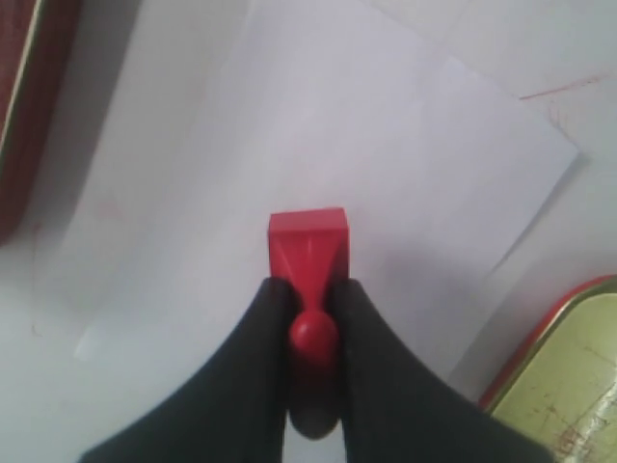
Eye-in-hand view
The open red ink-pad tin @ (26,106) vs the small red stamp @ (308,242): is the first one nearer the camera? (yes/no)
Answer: No.
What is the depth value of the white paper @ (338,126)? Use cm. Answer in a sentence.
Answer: From where the picture was taken, the white paper @ (338,126) is about 15.2 cm away.
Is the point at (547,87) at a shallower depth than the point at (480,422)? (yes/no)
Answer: No.
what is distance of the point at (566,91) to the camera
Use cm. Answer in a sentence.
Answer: In camera coordinates, the point at (566,91) has a depth of 15.0 cm.
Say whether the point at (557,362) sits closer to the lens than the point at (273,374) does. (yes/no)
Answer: No.
